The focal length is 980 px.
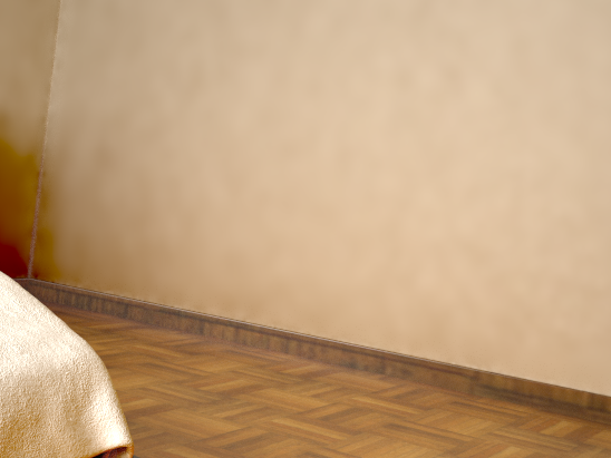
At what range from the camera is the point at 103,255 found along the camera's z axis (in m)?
4.92

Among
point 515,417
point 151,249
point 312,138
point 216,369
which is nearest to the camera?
point 515,417

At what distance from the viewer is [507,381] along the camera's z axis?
3828mm

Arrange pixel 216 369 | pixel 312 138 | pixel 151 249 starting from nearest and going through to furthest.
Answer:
pixel 216 369, pixel 312 138, pixel 151 249

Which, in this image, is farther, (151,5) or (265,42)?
(151,5)

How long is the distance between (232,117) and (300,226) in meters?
0.63

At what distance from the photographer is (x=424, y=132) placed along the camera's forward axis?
4013mm

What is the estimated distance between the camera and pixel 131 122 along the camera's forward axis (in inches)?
191

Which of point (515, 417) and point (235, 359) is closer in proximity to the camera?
point (515, 417)

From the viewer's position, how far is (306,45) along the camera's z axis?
14.2ft

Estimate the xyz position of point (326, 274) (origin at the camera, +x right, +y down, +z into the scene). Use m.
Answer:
(0.09, 0.19, 4.25)

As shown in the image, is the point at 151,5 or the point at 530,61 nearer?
the point at 530,61

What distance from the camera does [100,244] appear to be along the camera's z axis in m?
4.93

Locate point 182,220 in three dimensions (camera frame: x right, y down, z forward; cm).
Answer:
(-58, -4, 466)

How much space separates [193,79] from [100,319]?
1219 millimetres

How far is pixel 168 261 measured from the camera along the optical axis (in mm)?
4703

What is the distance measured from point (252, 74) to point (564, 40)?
144 centimetres

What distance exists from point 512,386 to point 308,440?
1.15m

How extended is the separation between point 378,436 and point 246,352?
1.25m

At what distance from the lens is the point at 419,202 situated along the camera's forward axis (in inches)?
159

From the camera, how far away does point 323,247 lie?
426 cm

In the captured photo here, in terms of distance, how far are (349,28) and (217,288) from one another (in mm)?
1325

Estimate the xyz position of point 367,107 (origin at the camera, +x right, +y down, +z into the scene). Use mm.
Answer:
(262, -515, 4151)
